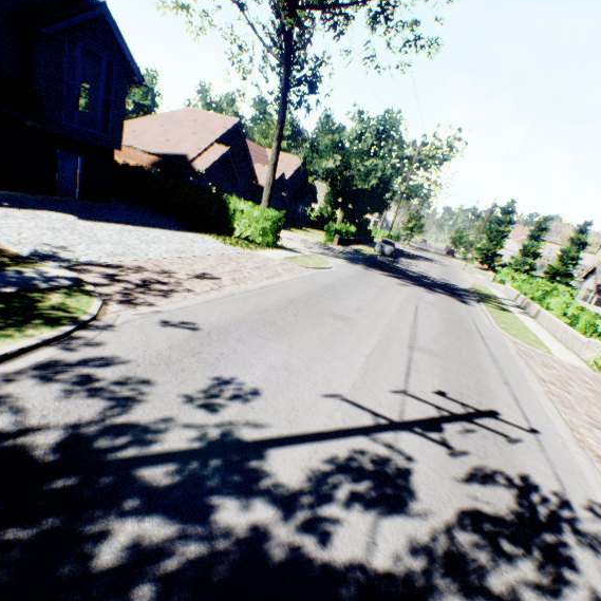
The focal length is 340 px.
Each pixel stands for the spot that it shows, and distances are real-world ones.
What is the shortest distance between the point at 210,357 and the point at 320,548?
3.85m

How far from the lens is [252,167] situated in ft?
107

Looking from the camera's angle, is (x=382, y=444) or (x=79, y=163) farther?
(x=79, y=163)

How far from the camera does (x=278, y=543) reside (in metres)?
3.29

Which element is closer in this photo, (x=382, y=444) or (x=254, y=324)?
(x=382, y=444)

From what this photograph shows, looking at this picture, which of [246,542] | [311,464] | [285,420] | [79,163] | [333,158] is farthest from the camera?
[333,158]

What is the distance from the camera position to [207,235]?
18883 millimetres

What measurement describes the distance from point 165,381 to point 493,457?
5660 mm

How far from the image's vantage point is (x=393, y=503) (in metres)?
4.16

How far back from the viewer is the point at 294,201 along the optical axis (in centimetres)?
4396

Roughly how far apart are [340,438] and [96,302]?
568 centimetres

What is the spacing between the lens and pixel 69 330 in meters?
5.80

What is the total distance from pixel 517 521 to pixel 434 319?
34.6ft

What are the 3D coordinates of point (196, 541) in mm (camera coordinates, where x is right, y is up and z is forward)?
(-979, -2278, 3095)

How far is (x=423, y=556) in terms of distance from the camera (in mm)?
3573

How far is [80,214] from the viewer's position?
1521 cm

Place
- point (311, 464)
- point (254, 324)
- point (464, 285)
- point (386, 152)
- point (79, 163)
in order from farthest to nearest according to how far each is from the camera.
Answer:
point (386, 152)
point (464, 285)
point (79, 163)
point (254, 324)
point (311, 464)

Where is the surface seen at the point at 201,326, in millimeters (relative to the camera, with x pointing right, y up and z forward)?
(-2220, -598, 7525)

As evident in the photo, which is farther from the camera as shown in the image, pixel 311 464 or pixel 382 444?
pixel 382 444

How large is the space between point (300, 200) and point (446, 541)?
4196cm

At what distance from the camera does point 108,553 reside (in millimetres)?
2799

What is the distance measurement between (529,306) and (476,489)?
23.3 metres

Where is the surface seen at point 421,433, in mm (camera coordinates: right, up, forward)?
(2129, -2338, 5840)
